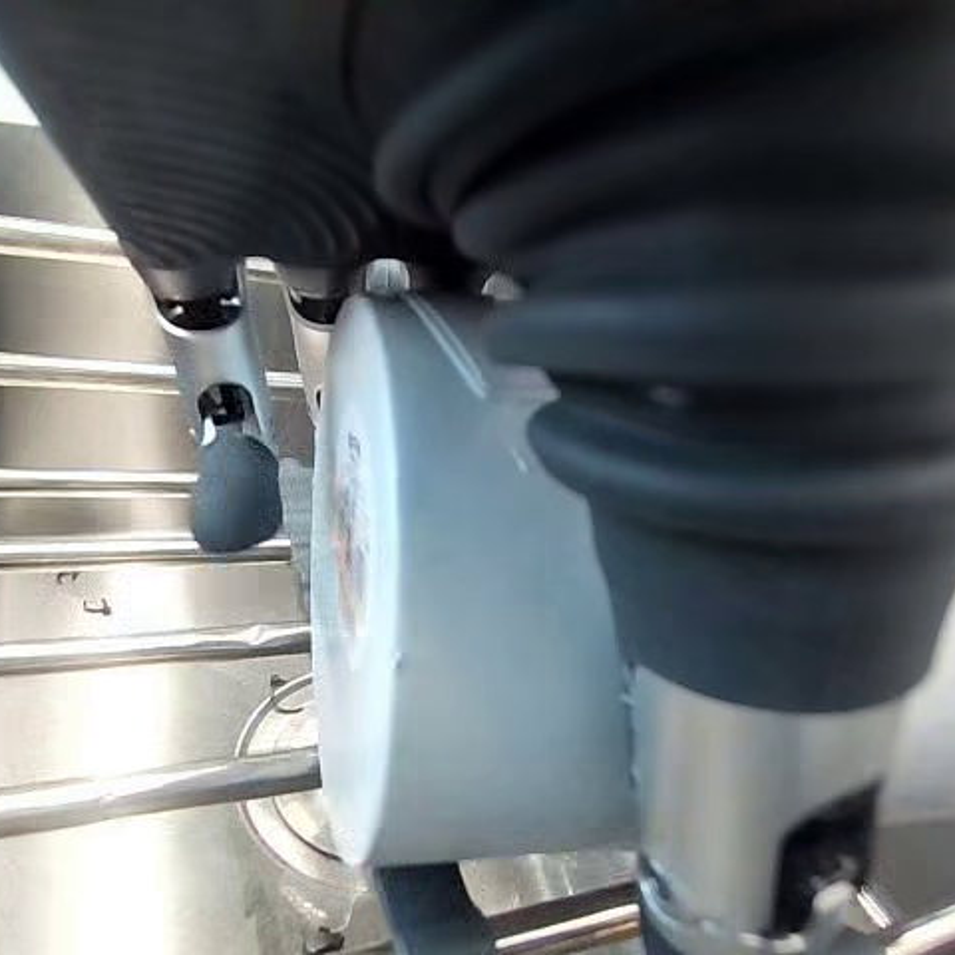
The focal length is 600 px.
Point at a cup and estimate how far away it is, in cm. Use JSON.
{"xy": [458, 635], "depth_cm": 7.4}
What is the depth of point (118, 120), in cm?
7.1
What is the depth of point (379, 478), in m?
0.078
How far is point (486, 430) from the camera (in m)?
0.072
